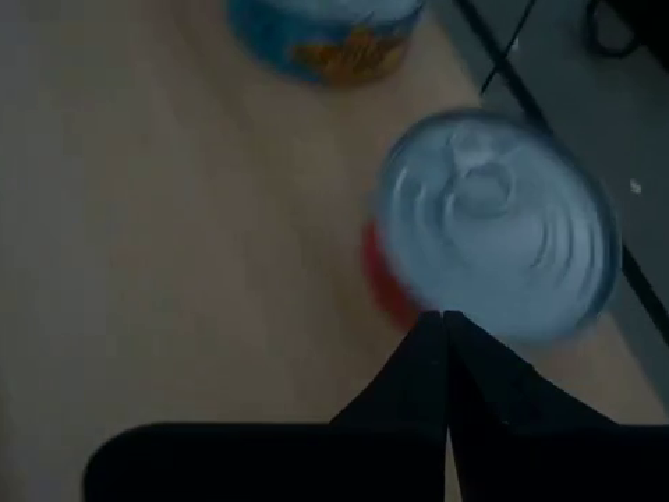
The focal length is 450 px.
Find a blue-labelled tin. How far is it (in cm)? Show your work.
Location: (332, 41)
Opposite edges: (244, 42), (407, 42)
Size in pixels = 407 - 244 = 163 px
Real size ≈ 7.0 cm
Distance = focal length · real size / size in pixels = 450 · 7.0 / 163 = 19.3 cm
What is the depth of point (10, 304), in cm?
13.4
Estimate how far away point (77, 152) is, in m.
0.16
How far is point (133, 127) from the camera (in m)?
0.17
